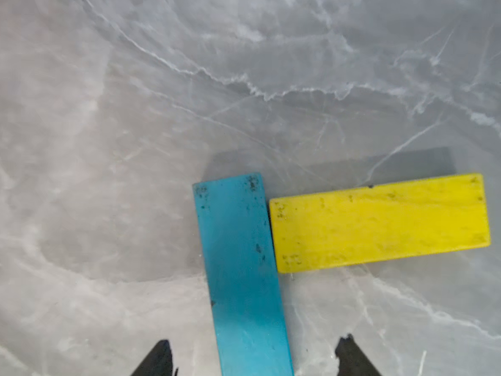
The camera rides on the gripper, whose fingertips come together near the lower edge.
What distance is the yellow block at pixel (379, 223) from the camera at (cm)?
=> 11.9 cm.
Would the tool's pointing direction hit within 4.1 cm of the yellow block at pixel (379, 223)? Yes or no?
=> No.
